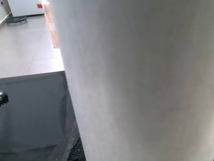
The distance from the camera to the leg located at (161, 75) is 44 millimetres.
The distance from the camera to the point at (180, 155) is 53 millimetres.
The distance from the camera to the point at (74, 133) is 72 millimetres.
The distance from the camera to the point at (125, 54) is 44 millimetres.
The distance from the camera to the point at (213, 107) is 49 millimetres.
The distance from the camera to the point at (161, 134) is 51 millimetres.
